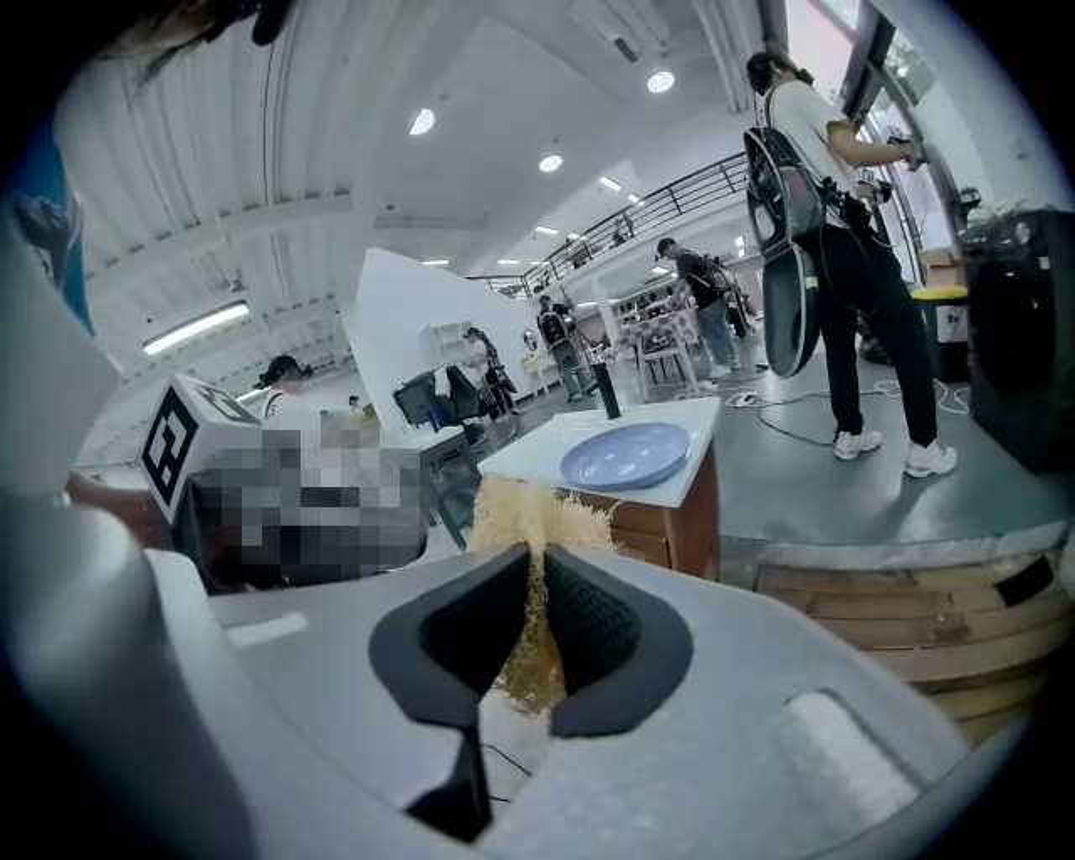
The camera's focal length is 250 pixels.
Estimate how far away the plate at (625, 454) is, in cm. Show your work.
Real size ≈ 23.3 cm
Edge pixels: (559, 466), (689, 450)
Size in pixels = sqrt((689 - 559)^2 + (466 - 450)^2) = 131 px
Depth = focal length * real size / size in pixels = 250 * 23.3 / 131 = 44.5 cm
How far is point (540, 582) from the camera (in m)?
0.096
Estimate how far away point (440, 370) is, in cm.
244.0
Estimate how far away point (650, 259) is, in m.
4.518
